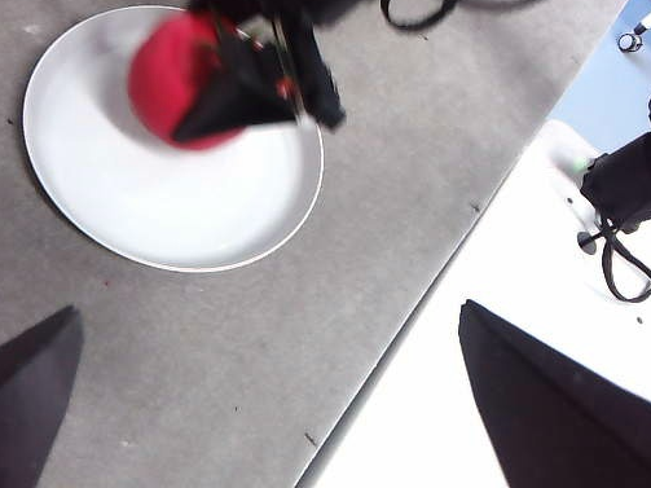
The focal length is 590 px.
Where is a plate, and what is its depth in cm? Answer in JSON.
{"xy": [168, 209], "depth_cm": 35.2}
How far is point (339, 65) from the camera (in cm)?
46.5
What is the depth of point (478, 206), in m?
0.456
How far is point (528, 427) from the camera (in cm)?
9.4
